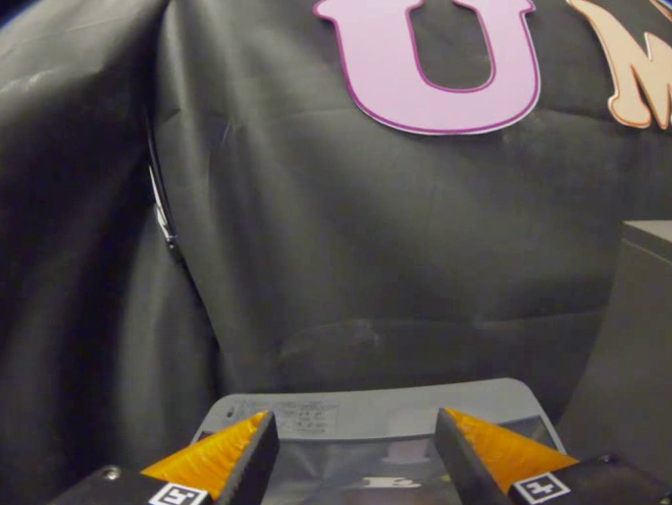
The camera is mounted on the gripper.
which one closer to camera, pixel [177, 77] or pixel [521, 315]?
pixel [177, 77]
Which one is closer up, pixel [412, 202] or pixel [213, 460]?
pixel [213, 460]
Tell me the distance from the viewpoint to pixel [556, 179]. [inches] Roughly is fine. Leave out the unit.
10
